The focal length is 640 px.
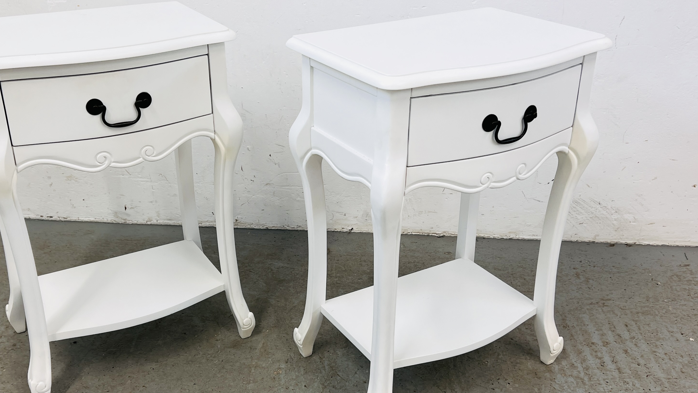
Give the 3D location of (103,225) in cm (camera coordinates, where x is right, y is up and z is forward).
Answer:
(-100, -12, 255)

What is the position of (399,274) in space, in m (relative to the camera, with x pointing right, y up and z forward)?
(0.18, -0.28, 2.27)

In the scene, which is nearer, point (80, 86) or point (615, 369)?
point (80, 86)

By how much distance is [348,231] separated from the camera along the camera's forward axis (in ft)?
8.36

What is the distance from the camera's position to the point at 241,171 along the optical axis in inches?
96.3

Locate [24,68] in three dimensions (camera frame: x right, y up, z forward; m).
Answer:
(-0.68, 0.27, 1.31)

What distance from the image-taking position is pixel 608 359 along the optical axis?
1.87 metres

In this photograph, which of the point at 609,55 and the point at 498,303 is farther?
the point at 609,55

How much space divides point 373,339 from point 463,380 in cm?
41

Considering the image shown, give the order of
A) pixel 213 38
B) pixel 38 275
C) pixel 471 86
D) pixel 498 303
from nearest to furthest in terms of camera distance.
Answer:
1. pixel 471 86
2. pixel 213 38
3. pixel 498 303
4. pixel 38 275

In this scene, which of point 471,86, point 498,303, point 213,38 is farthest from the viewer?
point 498,303

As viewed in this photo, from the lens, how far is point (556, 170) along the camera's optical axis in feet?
5.91

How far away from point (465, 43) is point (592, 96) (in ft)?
3.40

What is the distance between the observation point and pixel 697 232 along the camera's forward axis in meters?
2.50

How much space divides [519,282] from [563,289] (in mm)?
143

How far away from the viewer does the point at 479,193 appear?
2176mm

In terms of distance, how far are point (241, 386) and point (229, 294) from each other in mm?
275

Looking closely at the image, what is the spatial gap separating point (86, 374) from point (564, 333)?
1.42 metres

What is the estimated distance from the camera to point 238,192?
2490mm

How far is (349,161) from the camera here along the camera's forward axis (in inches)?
54.6

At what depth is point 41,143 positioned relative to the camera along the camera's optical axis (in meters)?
1.38

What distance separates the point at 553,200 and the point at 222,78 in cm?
89
